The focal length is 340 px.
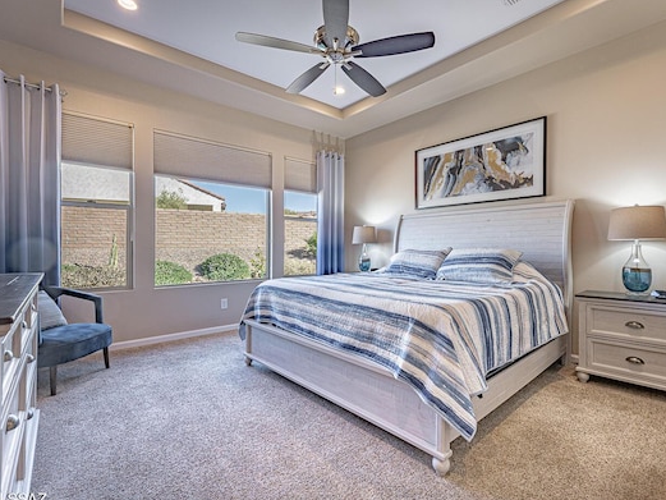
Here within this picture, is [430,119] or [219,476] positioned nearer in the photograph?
[219,476]

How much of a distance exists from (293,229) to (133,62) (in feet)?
8.86

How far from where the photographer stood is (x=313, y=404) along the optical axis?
241 cm

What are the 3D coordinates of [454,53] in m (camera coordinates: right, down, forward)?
(1.23, -1.99, 3.45)

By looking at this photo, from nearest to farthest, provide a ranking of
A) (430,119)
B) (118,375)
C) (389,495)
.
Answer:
(389,495) → (118,375) → (430,119)

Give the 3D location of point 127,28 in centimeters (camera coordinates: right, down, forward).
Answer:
(-185, -200, 317)

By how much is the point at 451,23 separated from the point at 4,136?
13.2 ft

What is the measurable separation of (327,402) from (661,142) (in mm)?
3358

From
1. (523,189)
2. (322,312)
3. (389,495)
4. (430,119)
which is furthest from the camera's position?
(430,119)

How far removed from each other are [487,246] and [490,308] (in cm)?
181

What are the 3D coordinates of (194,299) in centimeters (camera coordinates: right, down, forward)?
(-168, 61, 424)

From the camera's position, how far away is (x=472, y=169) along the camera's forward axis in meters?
3.94

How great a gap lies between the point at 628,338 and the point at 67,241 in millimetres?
5030

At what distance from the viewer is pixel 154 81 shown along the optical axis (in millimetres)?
3815

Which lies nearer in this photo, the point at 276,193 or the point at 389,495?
the point at 389,495

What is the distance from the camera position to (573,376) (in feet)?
9.29

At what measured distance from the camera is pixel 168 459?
181 centimetres

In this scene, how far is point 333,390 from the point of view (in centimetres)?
232

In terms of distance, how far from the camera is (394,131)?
4.91 metres

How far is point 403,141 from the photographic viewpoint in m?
4.78

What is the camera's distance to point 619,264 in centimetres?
293

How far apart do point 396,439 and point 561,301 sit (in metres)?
2.07
